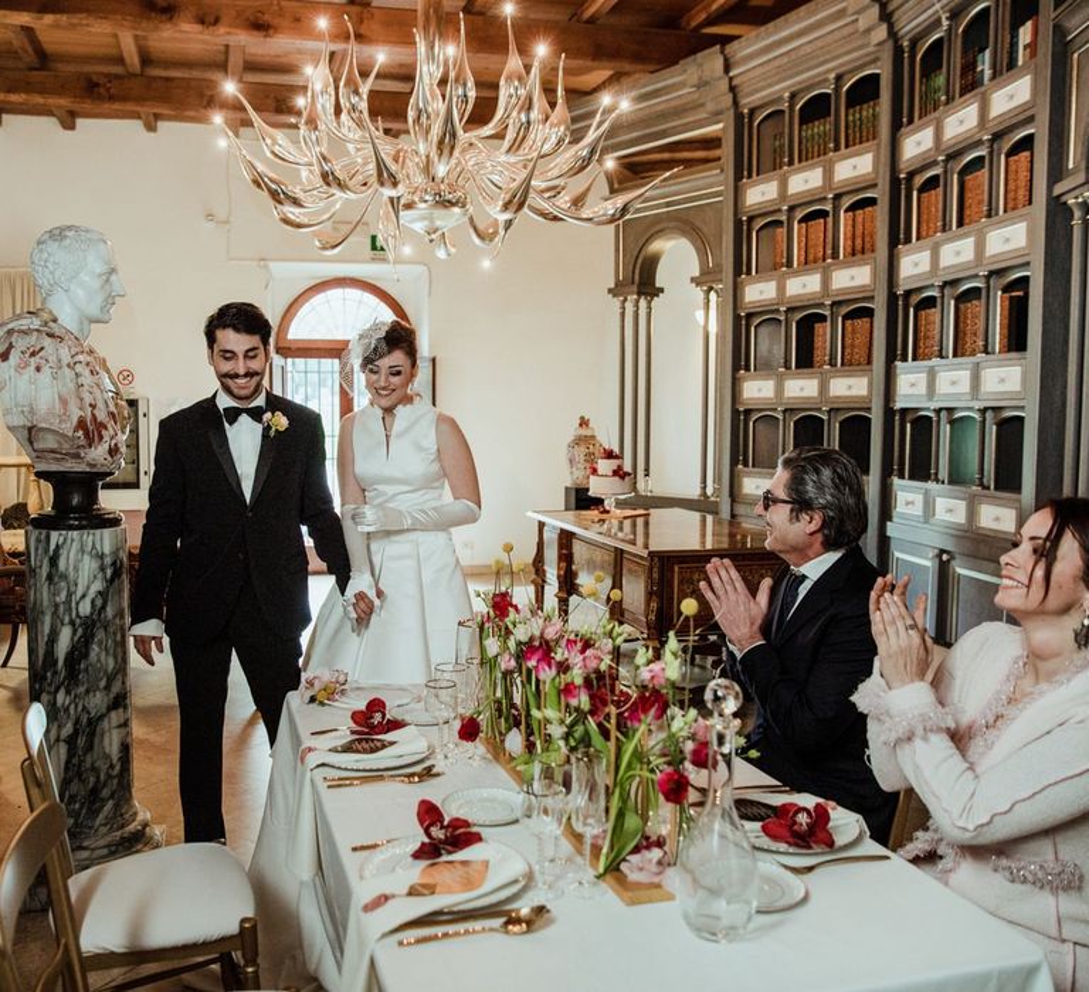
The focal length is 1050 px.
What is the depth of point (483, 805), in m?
1.846
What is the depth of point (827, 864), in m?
1.614
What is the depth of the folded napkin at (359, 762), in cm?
206.2
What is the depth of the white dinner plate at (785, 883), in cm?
150.8
